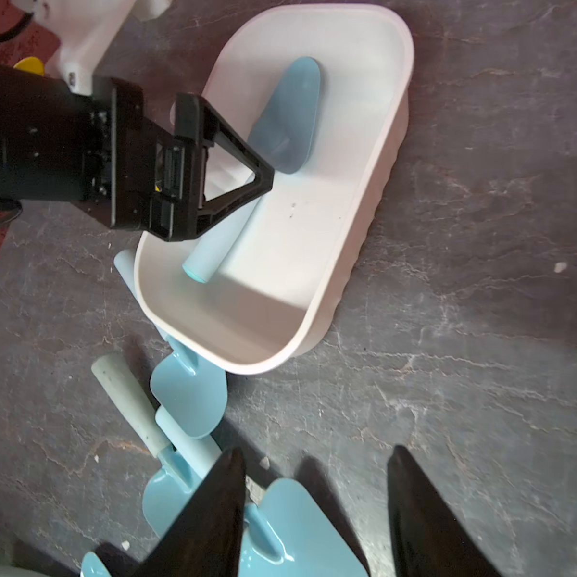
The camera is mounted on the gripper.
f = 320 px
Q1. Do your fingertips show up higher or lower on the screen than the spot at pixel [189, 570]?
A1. In the image, the fingertips appear higher than the spot at pixel [189, 570].

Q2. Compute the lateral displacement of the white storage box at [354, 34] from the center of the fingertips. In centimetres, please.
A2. Something like 2.9 centimetres right.

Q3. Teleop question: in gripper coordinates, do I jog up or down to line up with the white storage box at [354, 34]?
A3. It's up in the gripper's frame.

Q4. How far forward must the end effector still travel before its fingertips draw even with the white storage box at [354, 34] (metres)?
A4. About 0.226 metres.

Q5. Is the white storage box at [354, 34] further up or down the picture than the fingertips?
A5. The white storage box at [354, 34] is further up in the picture.

